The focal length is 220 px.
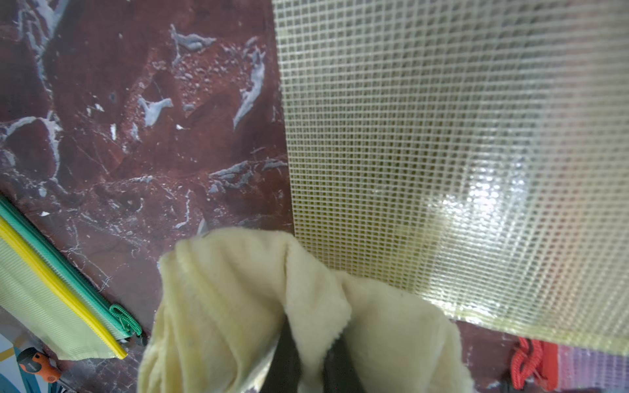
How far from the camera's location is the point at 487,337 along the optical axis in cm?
12.5

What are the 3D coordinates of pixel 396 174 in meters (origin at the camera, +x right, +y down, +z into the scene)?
(0.040, -0.008, 0.100)

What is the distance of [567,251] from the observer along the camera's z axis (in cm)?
9.5

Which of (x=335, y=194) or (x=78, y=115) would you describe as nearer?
(x=335, y=194)

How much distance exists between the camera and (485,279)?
11.0 centimetres

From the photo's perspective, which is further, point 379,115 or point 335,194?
point 335,194

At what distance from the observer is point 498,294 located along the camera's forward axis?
112mm

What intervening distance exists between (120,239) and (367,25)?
0.742 feet

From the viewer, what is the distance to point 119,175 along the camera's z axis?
15.2cm

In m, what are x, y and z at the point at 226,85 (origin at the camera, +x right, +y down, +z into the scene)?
(-0.040, -0.049, 0.106)

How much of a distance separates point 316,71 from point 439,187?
7.1 cm

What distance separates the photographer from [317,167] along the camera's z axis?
0.110 m

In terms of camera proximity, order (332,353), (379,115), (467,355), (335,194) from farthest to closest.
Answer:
(467,355) > (335,194) > (379,115) > (332,353)

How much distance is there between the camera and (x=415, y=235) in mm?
111

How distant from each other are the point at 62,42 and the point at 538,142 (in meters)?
0.233

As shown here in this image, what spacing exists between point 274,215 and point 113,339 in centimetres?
28.9

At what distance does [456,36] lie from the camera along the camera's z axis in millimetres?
76

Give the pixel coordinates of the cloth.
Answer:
[238,289]
